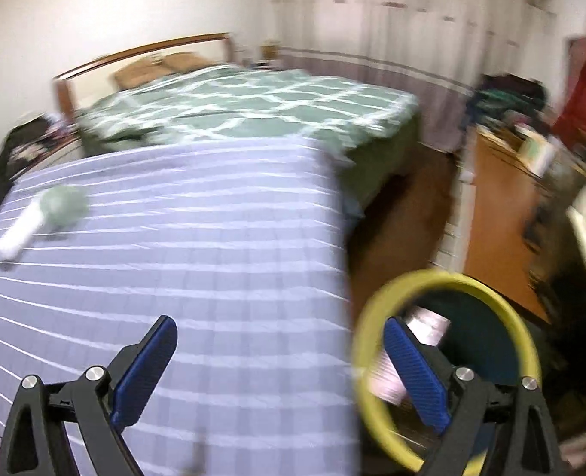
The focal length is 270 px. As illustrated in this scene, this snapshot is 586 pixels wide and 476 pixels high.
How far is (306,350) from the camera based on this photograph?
16.9 cm

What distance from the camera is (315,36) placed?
2.340m

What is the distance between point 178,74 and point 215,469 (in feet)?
7.956

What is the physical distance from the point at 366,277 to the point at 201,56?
2.588m

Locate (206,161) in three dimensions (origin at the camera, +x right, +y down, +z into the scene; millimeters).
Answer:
(-115, -104, 332)

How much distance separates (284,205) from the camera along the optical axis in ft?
0.918

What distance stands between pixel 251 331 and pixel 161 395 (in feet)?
0.261

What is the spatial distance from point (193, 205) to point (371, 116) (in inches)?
41.77

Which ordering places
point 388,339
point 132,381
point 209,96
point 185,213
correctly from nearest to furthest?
point 132,381 → point 388,339 → point 185,213 → point 209,96

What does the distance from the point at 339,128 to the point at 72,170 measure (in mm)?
818

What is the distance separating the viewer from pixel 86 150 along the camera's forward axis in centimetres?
135.3

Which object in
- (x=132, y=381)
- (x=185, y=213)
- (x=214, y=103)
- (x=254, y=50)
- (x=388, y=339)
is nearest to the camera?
(x=132, y=381)

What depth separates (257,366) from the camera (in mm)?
159

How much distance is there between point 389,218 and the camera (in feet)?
5.027

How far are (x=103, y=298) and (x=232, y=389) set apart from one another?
14.3 centimetres

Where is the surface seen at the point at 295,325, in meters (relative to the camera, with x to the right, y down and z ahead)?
(0.002, 0.063, 0.183)

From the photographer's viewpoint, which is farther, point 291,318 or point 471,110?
point 471,110

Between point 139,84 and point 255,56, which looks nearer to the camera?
point 139,84

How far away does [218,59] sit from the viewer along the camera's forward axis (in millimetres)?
2292

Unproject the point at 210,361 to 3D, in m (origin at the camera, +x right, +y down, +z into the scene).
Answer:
(-0.055, 0.084, 0.158)

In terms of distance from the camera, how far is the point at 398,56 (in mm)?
2014

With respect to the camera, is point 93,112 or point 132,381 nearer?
point 132,381

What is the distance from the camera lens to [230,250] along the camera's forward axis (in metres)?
0.234
